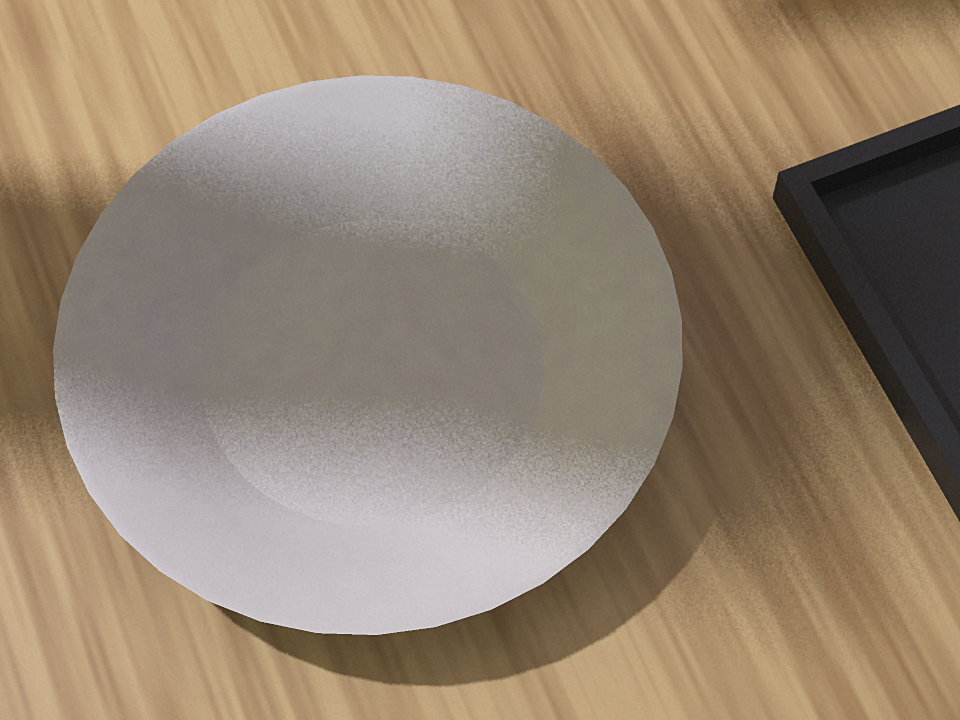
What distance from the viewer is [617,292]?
0.506m

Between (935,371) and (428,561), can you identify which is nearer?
(428,561)

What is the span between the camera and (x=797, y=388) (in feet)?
1.674

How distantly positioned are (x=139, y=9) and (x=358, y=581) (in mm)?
202

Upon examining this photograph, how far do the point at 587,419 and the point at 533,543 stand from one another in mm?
41

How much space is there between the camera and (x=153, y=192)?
0.516 m

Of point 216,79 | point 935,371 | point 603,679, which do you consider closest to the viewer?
point 603,679

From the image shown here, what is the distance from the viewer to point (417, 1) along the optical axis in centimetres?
57.0

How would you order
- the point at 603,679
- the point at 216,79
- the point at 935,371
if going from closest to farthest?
the point at 603,679, the point at 935,371, the point at 216,79

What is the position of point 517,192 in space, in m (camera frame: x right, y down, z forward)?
(0.010, -0.047, 0.524)

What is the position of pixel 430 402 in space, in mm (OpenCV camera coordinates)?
(-13, 11, 505)

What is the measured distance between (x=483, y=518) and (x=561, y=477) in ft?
0.074

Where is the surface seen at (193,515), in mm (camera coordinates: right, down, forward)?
(-73, 40, 480)

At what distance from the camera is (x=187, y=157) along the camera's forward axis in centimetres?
52.0

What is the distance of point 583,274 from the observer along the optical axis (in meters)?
0.513

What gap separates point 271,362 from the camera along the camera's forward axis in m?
0.511

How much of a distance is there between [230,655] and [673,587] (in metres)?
0.114

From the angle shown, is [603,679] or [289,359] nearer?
[603,679]

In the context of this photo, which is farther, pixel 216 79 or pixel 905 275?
pixel 216 79

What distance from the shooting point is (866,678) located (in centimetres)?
47.4

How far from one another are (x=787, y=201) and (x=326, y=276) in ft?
0.428

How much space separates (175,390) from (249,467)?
0.097 ft

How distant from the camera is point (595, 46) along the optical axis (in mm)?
562
